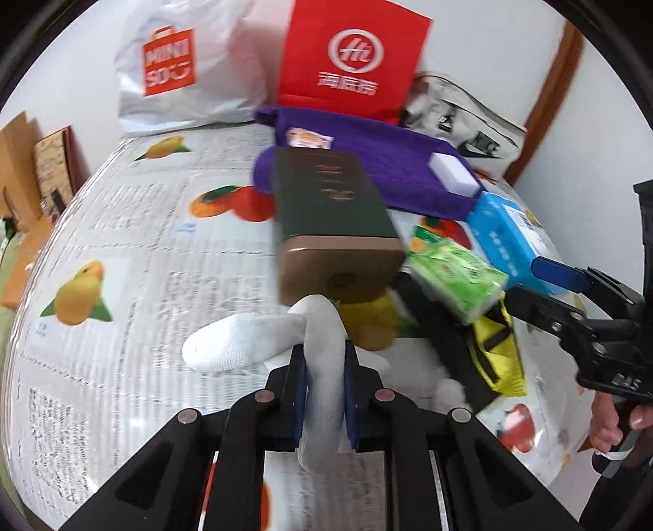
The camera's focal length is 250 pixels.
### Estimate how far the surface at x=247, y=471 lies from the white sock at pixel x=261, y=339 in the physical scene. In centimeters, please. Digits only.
5.9

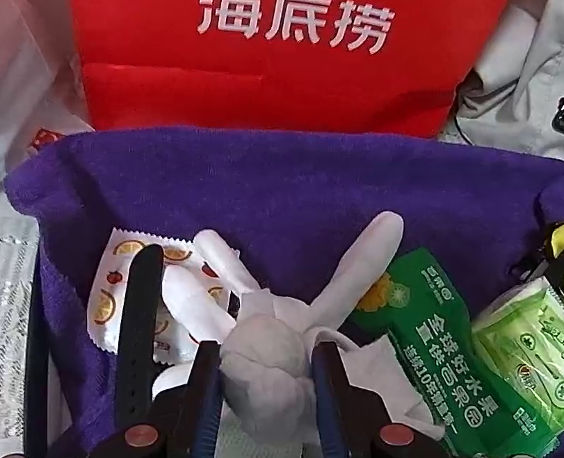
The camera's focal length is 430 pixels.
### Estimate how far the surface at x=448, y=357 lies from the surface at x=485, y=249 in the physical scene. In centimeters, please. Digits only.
9.2

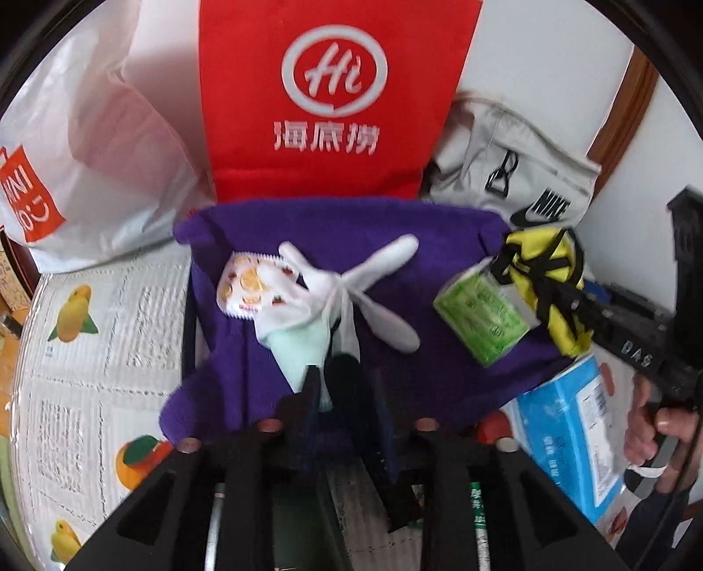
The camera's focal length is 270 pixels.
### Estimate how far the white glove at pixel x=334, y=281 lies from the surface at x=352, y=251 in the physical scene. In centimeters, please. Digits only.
7.4

